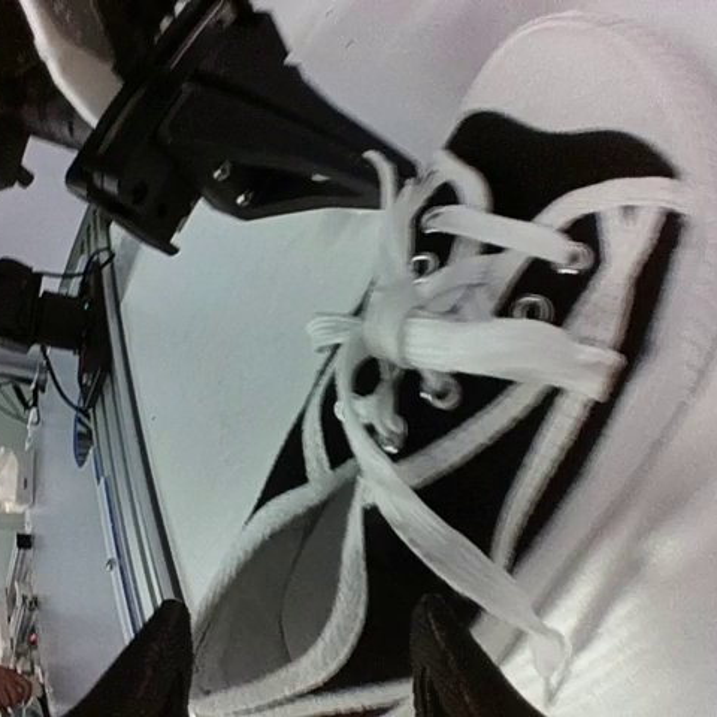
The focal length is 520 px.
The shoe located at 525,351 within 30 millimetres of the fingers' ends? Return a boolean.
false
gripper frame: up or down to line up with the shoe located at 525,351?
up
